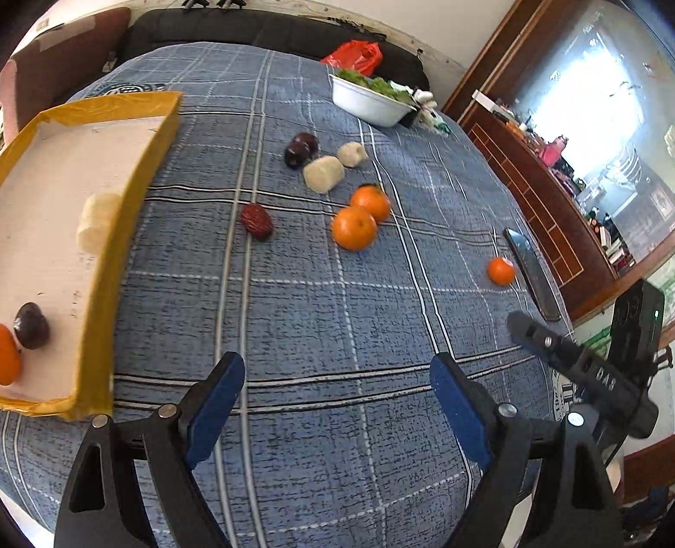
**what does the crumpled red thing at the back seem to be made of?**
It looks like thin plastic.

**So how far away from us is the yellow-edged box at (136, 207) in this picture? Round it.**
Approximately 0.14 meters.

**Tell me how far into the scene the lone orange at (501, 271) sits, measured from the camera. Round it.**
I'd say 0.26 meters.

**the depth at point (413, 281)? Round it.**
Estimated at 0.22 meters.

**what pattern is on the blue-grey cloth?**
white and dark plaid lines

**Give the 3D distance separating the red bag at (356, 56) and the lone orange at (501, 271). Round it.**
It comes to 1.06 meters.

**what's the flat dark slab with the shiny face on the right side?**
It looks like a smartphone.

